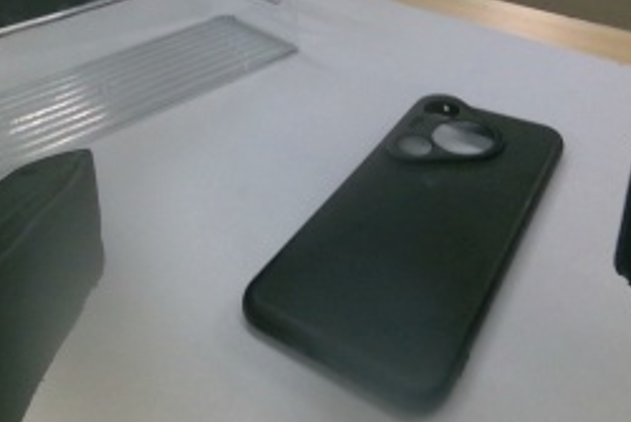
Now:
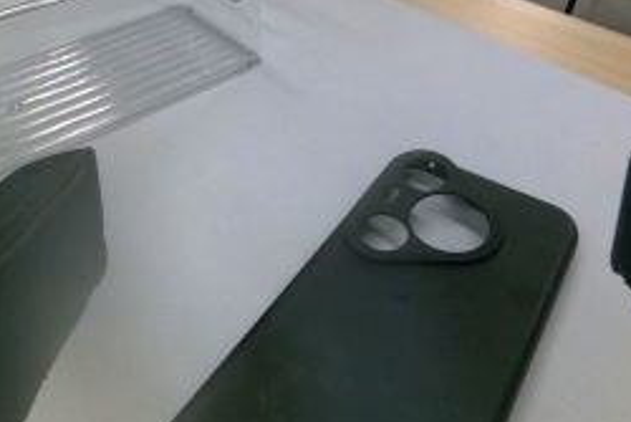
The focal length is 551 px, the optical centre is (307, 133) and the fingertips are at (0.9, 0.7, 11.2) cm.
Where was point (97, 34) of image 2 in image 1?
[159, 38]
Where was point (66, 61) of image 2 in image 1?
[137, 57]
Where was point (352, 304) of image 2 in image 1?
[392, 187]
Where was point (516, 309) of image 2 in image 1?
[515, 187]
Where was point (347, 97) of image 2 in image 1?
[373, 70]
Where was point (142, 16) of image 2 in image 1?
[194, 24]
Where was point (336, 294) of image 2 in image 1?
[380, 182]
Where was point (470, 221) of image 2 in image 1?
[479, 136]
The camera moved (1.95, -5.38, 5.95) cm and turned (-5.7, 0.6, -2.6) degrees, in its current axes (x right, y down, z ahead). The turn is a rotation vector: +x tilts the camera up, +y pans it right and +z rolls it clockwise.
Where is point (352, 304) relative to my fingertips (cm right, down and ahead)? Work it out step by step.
In image 1: (392, 187)
Lens distortion: small
Corrected for the turn = (392, 187) rotated by (5.7, -0.6, 2.6) degrees = (384, 136)
Disparity in y = 136 − 304 = -168 px
Pixels from centre = 136 − 133 = 3 px
Depth = (focal length × move down − pixels from centre × move ahead) / disparity = (551 × (-5.38) − 3 × 5.95) / (-168) = (-2964.38 − 17.85) / (-168) = -2982.23 / (-168) = 17.8 cm
Right of the camera = (x − centre x) × depth / focal length = (352 − 307) × 17.8 / 551 = 1.5 cm
Down from the camera = (y − centre y) × depth / focal length = (304 − 133) × 17.8 / 551 = 5.5 cm
From the fingertips = (right, down, depth) − fingertips = (1.5, 5.5, 17.8) − (0.9, 0.7, 11.2) = (0.6, 4.8, 6.6) cm
If I closed now, would that point be between the fingertips? no
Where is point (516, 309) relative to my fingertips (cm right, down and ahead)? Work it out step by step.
In image 1: (515, 187)
Lens distortion: small
Corrected for the turn = (515, 187) rotated by (5.7, -0.6, 2.6) degrees = (506, 141)
Disparity in y = 141 − 309 = -168 px
Pixels from centre = 141 − 133 = 8 px
Depth = (focal length × move down − pixels from centre × move ahead) / disparity = (551 × (-5.38) − 8 × 5.95) / (-168) = (-2964.38 − 47.6) / (-168) = -3011.98 / (-168) = 17.9 cm
Right of the camera = (x − centre x) × depth / focal length = (516 − 307) × 17.9 / 551 = 6.8 cm
Down from the camera = (y − centre y) × depth / focal length = (309 − 133) × 17.9 / 551 = 5.7 cm
From the fingertips = (right, down, depth) − fingertips = (6.8, 5.7, 17.9) − (0.9, 0.7, 11.2) = (5.9, 5.0, 6.7) cm
If I closed now, would that point be between the fingertips? no
